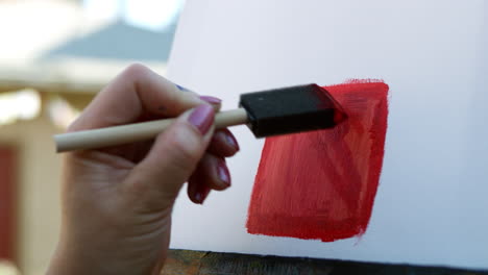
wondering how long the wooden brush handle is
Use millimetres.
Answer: 103mm
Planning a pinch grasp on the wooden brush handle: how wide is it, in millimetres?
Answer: 9mm
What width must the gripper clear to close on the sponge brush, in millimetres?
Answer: 26mm
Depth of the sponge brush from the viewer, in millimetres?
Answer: 470mm
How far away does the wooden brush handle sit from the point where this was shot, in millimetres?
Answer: 447mm
